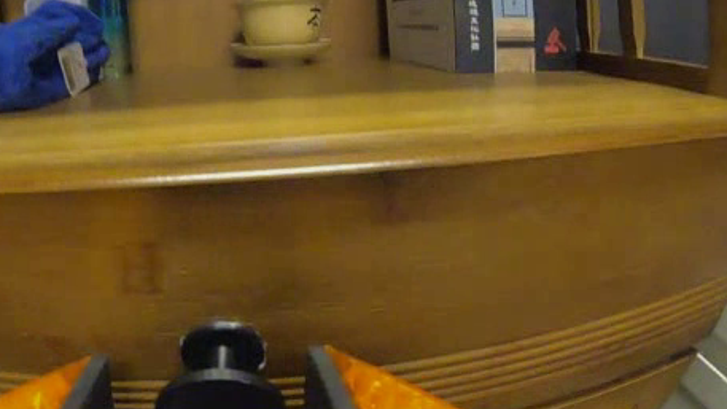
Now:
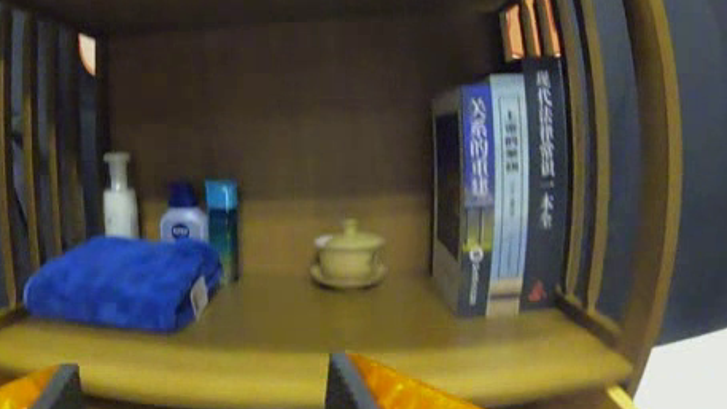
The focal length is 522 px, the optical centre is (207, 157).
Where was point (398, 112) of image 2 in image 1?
out of view
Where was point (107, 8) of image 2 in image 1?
out of view
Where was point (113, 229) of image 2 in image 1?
out of view
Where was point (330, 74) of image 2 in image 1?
out of view
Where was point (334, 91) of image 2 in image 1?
out of view
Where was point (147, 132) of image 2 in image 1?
out of view
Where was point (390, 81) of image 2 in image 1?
out of view
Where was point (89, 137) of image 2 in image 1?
out of view
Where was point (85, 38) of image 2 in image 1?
out of view
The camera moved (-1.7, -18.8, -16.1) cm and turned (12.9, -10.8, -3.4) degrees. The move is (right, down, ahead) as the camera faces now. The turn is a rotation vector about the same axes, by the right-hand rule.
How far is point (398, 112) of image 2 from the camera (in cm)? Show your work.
Match in image 1: out of view, so can't triangulate
Depth ≈ 72.1 cm
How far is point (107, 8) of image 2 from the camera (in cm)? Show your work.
Match in image 1: out of view, so can't triangulate
Depth ≈ 68.8 cm
